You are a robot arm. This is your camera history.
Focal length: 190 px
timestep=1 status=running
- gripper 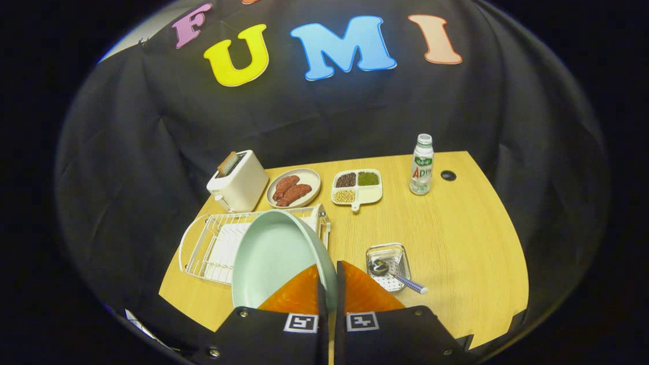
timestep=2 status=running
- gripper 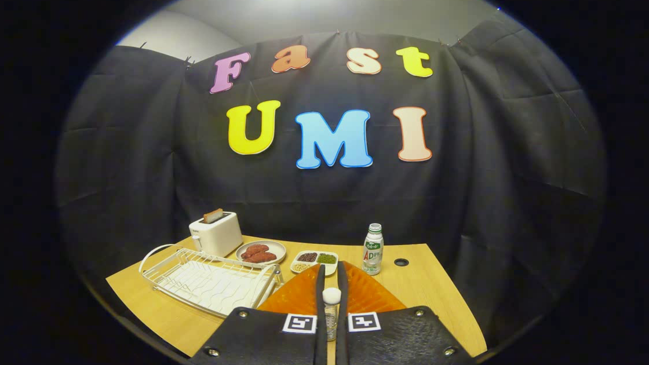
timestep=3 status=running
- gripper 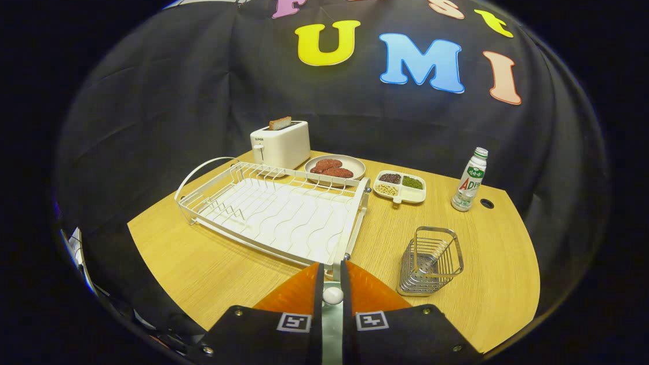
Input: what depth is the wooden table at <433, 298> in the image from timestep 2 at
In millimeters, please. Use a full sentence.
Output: The distance between the lens and the wooden table at <433, 298> in the image from timestep 2 is 355 mm.
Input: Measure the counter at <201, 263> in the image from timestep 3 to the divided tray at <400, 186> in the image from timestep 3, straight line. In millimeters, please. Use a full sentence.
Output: From the counter at <201, 263> in the image from timestep 3 to the divided tray at <400, 186> in the image from timestep 3 it is 548 mm.
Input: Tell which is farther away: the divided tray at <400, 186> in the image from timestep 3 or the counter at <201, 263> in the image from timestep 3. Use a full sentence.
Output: Comparing how far the divided tray at <400, 186> in the image from timestep 3 and the counter at <201, 263> in the image from timestep 3 are from the camera, the farther is the divided tray.
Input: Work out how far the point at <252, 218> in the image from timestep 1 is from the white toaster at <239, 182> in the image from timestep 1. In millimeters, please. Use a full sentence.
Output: From the point at <252, 218> in the image from timestep 1 to the white toaster at <239, 182> in the image from timestep 1 it is 144 mm.
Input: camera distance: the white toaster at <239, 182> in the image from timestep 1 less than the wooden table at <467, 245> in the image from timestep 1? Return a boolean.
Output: False
